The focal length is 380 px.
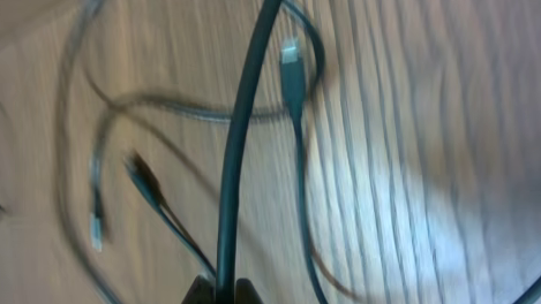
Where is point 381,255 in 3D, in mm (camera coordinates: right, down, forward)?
(58, 55, 204)

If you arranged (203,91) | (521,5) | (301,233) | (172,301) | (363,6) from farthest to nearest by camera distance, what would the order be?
(172,301), (203,91), (301,233), (363,6), (521,5)

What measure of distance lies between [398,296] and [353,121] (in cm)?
9.5

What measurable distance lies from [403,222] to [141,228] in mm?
191

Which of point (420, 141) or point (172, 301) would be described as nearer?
point (420, 141)

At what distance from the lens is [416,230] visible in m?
0.195

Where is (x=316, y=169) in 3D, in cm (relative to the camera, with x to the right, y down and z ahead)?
(2.6, 1.0, 21.6)

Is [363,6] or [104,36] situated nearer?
[363,6]

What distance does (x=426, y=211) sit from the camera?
19.2 cm

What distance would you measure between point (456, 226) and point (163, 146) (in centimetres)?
18.9

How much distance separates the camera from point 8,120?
0.365 m

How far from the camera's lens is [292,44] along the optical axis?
0.706ft

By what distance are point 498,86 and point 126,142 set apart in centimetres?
24.0

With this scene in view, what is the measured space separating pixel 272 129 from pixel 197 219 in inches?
3.38

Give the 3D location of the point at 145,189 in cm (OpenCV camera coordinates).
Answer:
(-9.5, 2.8, 27.6)

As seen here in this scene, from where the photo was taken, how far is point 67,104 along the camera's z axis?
315 mm

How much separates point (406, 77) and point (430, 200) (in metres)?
0.061

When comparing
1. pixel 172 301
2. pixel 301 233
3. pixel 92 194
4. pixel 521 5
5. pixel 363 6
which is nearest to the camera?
pixel 521 5

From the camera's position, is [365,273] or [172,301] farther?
[172,301]

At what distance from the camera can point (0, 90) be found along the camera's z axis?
36.6cm

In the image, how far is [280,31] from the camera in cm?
21.8

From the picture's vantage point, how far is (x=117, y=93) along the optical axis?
0.284 m

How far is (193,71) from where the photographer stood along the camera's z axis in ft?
0.816
